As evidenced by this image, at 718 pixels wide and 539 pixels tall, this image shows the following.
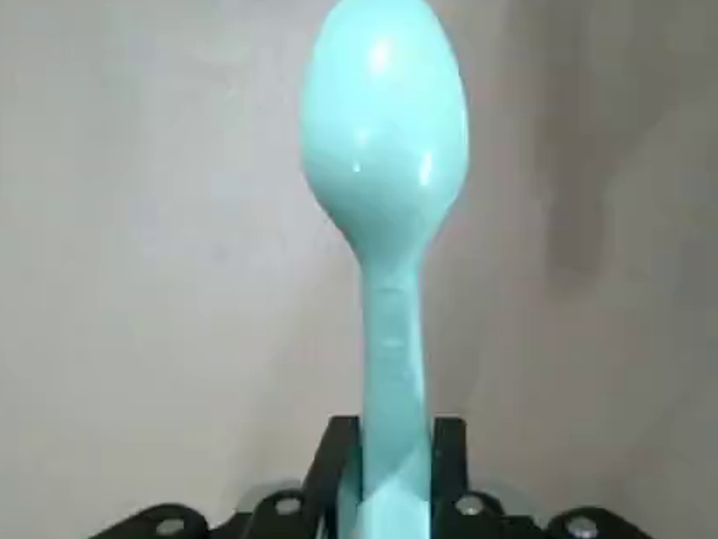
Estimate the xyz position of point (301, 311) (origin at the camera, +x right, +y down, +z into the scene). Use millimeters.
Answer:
(-25, 18, 304)

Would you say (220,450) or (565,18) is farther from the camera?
(220,450)

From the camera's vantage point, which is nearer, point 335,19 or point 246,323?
point 335,19

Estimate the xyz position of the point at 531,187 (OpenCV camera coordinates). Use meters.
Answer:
(0.070, -0.033, 0.262)

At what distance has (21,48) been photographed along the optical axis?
28.3 centimetres

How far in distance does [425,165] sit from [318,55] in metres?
0.034

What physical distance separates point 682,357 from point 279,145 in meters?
0.194

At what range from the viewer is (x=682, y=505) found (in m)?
0.304

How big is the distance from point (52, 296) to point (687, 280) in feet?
0.933

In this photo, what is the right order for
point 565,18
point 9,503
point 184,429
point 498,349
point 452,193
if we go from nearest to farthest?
point 452,193 < point 565,18 < point 498,349 < point 184,429 < point 9,503

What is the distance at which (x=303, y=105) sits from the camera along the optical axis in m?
0.140

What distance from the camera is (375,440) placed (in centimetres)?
14.3

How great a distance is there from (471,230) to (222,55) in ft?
0.400

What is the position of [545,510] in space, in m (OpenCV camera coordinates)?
(0.090, 0.117, 0.319)

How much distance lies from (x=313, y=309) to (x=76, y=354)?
0.121m

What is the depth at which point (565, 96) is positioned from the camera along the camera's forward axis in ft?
0.808

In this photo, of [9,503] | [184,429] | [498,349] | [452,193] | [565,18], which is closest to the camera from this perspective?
[452,193]

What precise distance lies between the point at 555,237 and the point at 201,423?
192 millimetres

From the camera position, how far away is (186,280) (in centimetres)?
30.9

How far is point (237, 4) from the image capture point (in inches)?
10.17

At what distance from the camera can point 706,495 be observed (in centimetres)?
30.0

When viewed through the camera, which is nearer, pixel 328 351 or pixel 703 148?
pixel 703 148

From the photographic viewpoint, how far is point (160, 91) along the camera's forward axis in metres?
0.278
